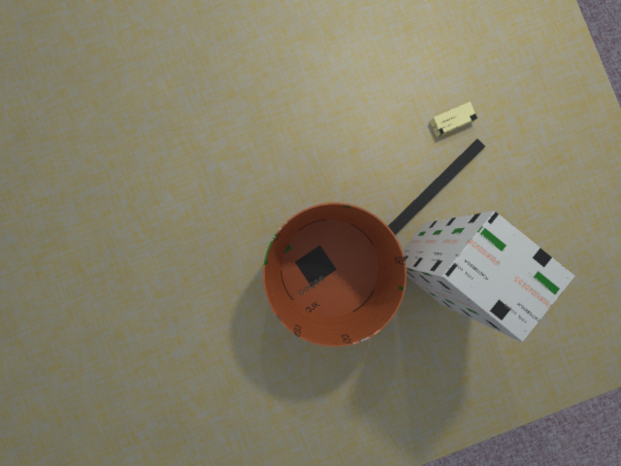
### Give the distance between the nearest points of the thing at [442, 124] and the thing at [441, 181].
roughly 2.4 centimeters

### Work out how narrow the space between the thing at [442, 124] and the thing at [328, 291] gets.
roughly 16.1 centimeters

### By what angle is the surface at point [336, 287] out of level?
roughly 0 degrees

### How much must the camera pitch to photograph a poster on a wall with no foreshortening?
roughly 88 degrees

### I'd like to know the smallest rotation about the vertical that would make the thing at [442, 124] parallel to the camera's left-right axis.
roughly 23 degrees

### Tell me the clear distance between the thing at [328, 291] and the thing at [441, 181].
roughly 1.6 centimeters

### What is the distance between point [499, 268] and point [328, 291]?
roughly 24.0 centimeters

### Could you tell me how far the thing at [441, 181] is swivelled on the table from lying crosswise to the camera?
roughly 44 degrees

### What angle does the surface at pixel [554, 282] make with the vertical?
roughly 90 degrees

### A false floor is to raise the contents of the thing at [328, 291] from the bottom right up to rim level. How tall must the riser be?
roughly 10.0 centimeters

